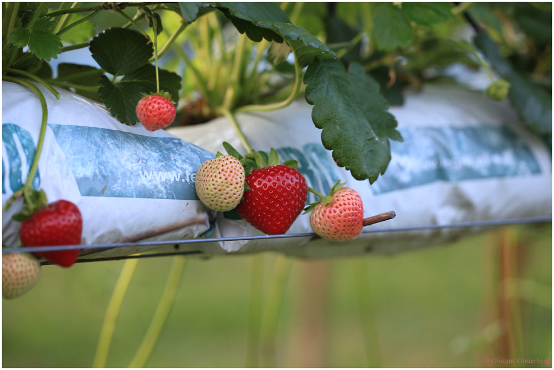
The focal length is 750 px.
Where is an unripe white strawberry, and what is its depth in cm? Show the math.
Pixel: (338, 214)
Edge pixels: (316, 233), (359, 196)
Size in pixels = sqrt((359 - 316)**2 + (233 - 196)**2) = 57 px
Physical size ~ 2.9 cm
Distance = focal length * physical size / size in pixels = 750 * 2.9 / 57 = 38.2 cm
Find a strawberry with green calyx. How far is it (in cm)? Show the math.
Pixel: (271, 191)
Edge pixels: (255, 150), (284, 232)
Size in pixels = sqrt((284 - 255)**2 + (232 - 150)**2) = 87 px
Physical size ~ 4.4 cm
Distance = focal length * physical size / size in pixels = 750 * 4.4 / 87 = 37.9 cm
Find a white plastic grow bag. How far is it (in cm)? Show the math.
Pixel: (417, 176)
Edge pixels: (171, 132), (550, 162)
Size in pixels = sqrt((550 - 171)**2 + (162 - 132)**2) = 380 px
Physical size ~ 25.4 cm
Distance = focal length * physical size / size in pixels = 750 * 25.4 / 380 = 50.1 cm
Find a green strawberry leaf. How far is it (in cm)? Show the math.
Pixel: (350, 117)
Edge pixels: (318, 59), (381, 173)
Size in pixels = sqrt((381 - 318)**2 + (173 - 59)**2) = 130 px
Physical size ~ 6.7 cm
Distance = focal length * physical size / size in pixels = 750 * 6.7 / 130 = 38.7 cm
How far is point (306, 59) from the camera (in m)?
0.392
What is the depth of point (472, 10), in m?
0.522
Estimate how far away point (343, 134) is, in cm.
37.5
